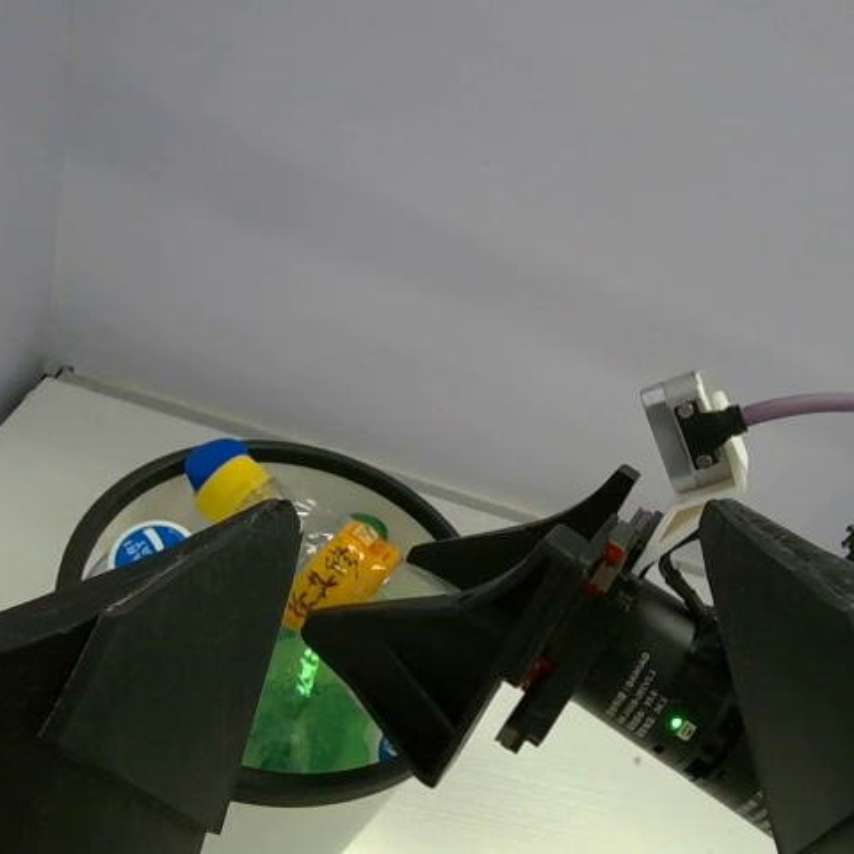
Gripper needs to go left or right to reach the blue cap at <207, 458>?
left

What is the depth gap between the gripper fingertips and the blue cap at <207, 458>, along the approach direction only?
0.105 metres

